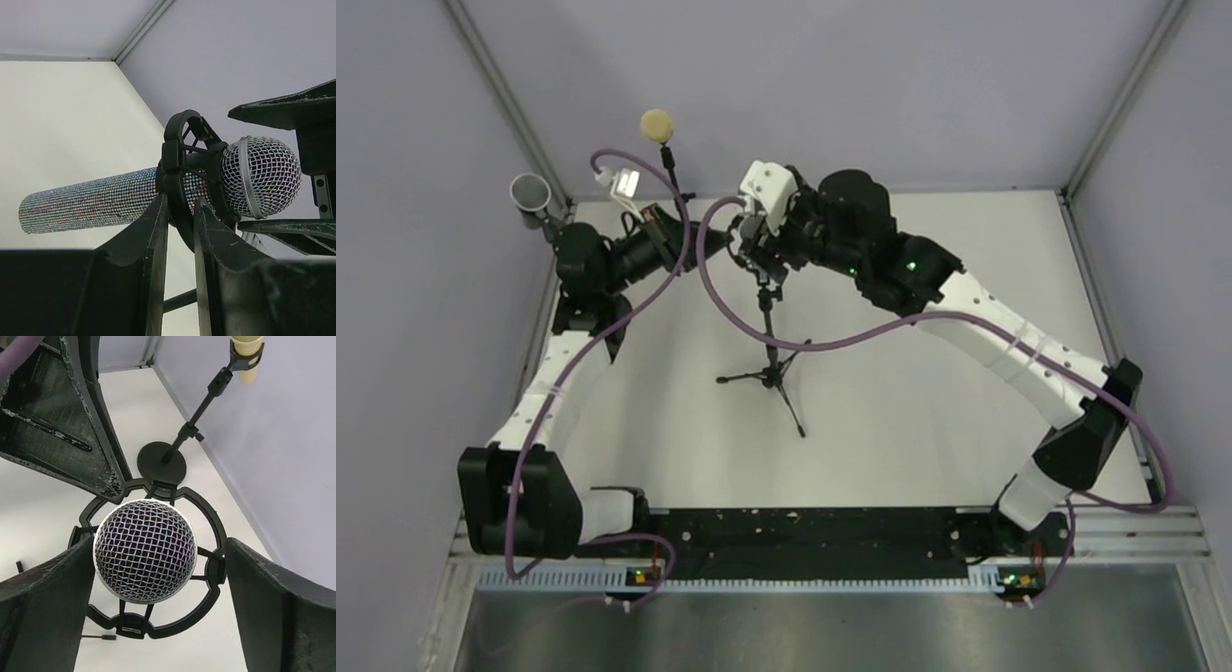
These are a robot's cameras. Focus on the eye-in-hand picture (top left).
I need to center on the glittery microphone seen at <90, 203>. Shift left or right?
It's left for the glittery microphone seen at <90, 203>.
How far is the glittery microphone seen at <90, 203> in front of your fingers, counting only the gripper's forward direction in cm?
Still 3.1 centimetres.
